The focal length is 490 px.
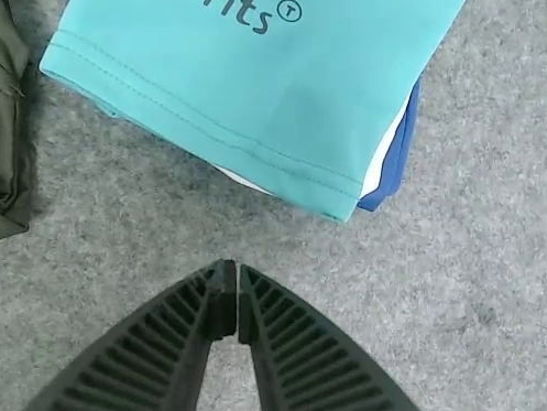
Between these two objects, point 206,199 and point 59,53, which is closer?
point 59,53

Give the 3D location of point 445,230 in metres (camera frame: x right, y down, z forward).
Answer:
(0.105, 0.015, 0.304)

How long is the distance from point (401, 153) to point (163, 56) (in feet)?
0.431

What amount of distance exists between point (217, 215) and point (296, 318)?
6.00 inches

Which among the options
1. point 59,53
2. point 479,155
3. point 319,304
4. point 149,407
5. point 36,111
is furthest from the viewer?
point 479,155

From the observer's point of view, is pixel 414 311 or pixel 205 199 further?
pixel 414 311

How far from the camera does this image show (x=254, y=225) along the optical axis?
0.877 feet

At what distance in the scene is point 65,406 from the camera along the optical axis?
0.265ft

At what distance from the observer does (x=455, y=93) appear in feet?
1.012

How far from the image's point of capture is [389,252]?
292 millimetres

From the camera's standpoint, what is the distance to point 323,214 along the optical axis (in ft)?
0.691

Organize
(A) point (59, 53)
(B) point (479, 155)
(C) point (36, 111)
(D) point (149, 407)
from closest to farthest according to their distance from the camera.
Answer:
(D) point (149, 407) < (A) point (59, 53) < (C) point (36, 111) < (B) point (479, 155)

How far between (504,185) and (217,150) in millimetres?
204

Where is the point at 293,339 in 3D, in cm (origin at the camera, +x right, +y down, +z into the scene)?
(0.4, 2.8, 10.5)

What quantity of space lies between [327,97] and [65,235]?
139 mm

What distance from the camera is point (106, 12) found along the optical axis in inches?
7.80

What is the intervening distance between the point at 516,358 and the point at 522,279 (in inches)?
1.96

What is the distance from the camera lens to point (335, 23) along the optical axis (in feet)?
0.717

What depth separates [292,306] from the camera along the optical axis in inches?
4.62

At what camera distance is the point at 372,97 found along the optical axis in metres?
0.214

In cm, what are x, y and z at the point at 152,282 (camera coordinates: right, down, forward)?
(-6.1, 3.9, 25.0)

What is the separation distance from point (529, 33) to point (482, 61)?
0.044 metres

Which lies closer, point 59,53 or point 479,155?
point 59,53
